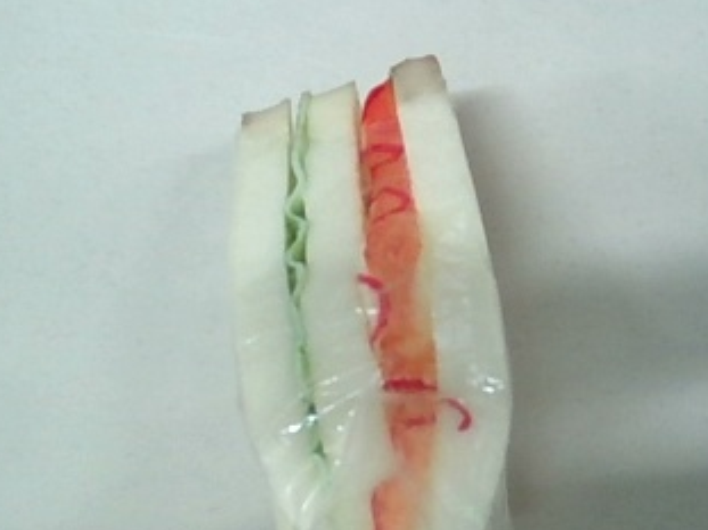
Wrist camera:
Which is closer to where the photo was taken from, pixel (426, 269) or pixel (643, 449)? pixel (426, 269)
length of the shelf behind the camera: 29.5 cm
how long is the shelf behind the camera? 29.5 cm
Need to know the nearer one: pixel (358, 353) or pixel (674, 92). pixel (358, 353)
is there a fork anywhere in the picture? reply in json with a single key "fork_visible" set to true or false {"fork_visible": false}
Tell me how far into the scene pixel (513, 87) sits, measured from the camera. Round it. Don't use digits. twenty-two centimetres
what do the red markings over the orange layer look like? they're thin, curved squiggles scattered along it.
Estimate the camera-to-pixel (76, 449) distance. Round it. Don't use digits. twenty-six centimetres
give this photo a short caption wrapped sandwich on a pale surface
